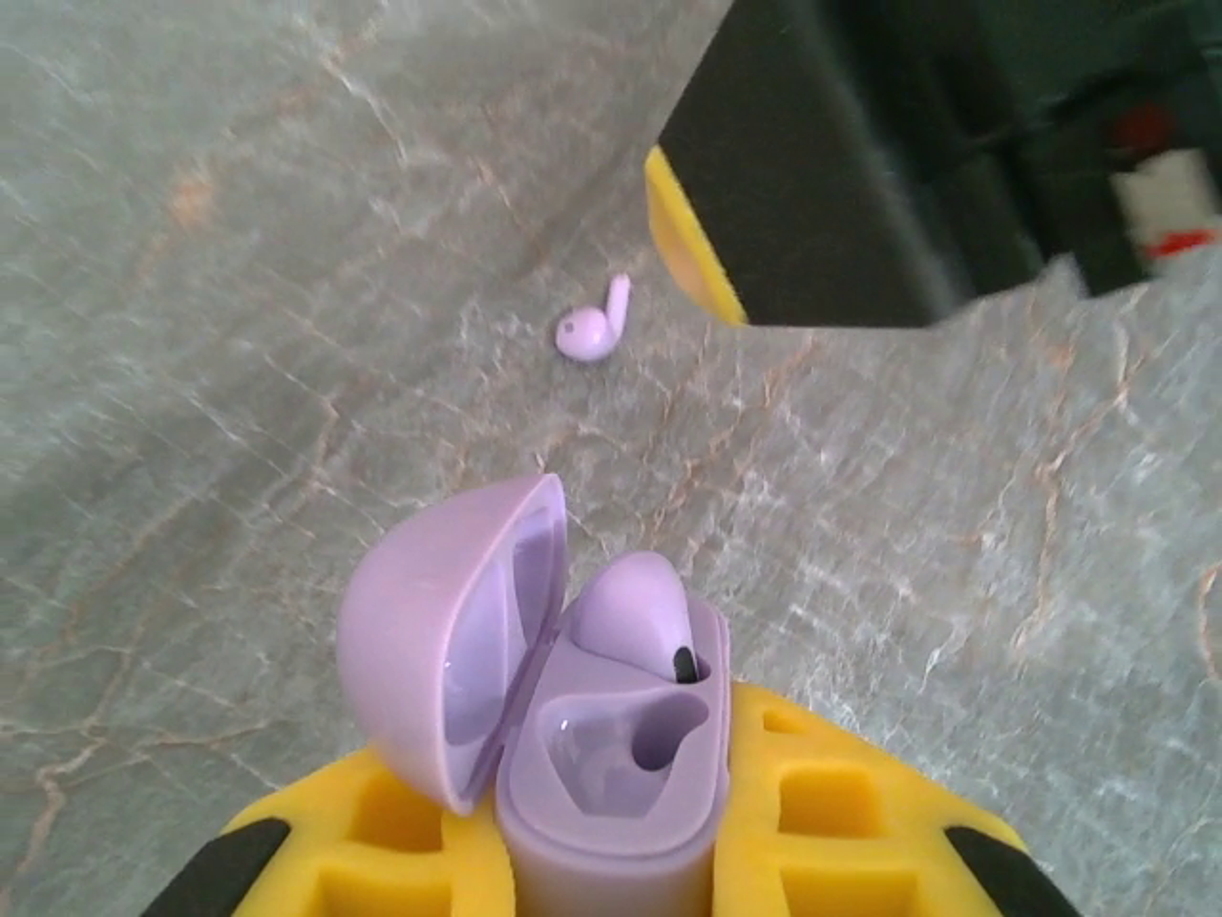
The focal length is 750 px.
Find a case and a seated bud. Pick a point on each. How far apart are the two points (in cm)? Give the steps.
Case: at (600, 839), depth ≈ 5.8 cm
Seated bud: at (634, 606), depth ≈ 8.0 cm
Offset in the image plane ≈ 1.4 cm
Depth offset = 8.0 - 5.8 = 2.2 cm
Straight-line distance = √(offset in the image plane² + depth offset²) = √(1.4² + 2.2²) = 2.6 cm
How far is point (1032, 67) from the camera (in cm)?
8.3
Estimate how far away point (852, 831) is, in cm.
6.9
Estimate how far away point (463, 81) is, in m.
0.242
